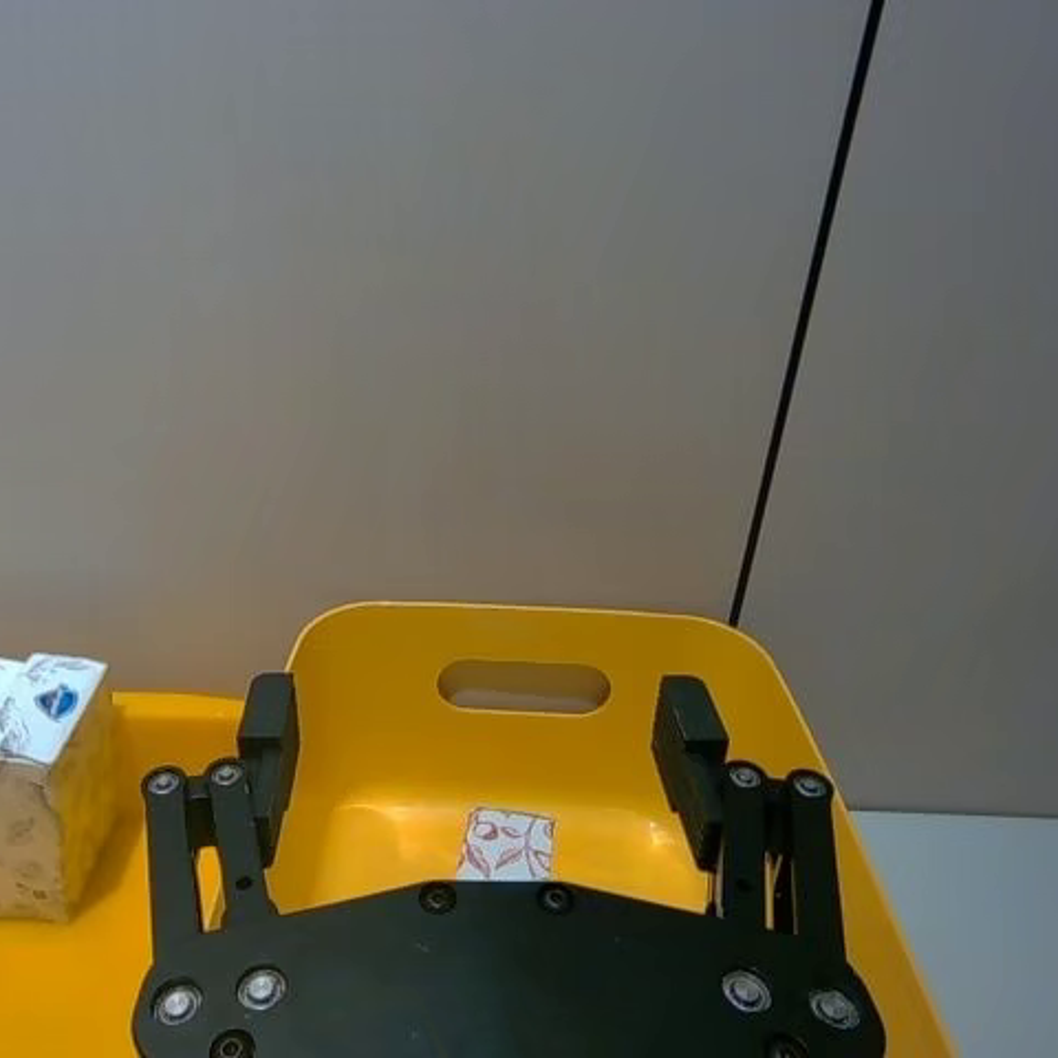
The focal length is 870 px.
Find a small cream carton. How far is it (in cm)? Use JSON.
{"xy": [40, 765], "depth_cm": 32.5}
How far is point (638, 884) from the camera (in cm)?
40.7
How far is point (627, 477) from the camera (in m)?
0.355
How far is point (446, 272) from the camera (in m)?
0.316
